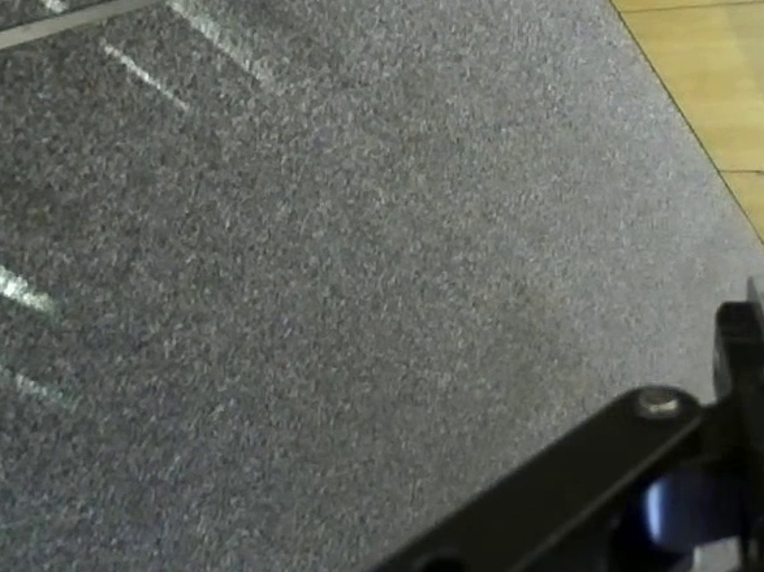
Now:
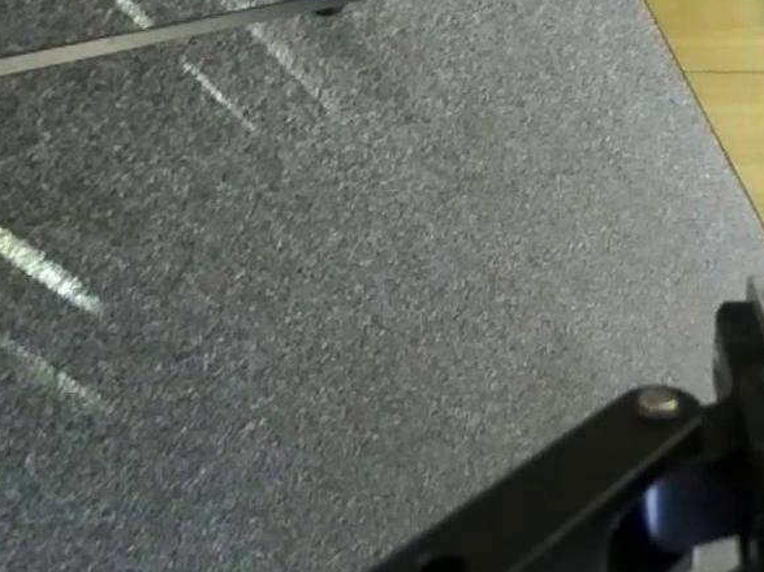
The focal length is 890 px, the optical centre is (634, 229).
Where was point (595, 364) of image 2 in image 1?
[558, 313]
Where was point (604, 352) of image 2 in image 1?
[566, 300]
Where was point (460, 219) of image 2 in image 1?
[408, 181]
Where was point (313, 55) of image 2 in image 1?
[239, 26]
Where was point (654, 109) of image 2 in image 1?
[592, 53]
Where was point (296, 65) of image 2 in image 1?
[222, 38]
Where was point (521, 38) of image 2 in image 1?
out of view
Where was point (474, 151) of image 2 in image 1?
[416, 111]
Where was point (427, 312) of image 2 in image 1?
[386, 278]
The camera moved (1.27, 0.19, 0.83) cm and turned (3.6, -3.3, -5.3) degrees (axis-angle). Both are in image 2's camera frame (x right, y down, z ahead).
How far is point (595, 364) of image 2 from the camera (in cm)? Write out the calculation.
Same point in image 1: (558, 313)
Lens distortion: small
With the camera's turn undone = (558, 313) rotated by (-3.6, 3.3, 5.3) degrees = (599, 364)
Shift in x = 599 - 595 = 4 px, too small to triangulate
Depth by eye ~ 284.3 cm
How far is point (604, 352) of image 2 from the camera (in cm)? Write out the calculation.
Same point in image 1: (566, 300)
Lens distortion: small
With the camera's turn undone = (566, 300) rotated by (-3.6, 3.3, 5.3) degrees = (608, 352)
Shift in x = 608 - 604 = 4 px, too small to triangulate
Depth by eye ~ 288.4 cm
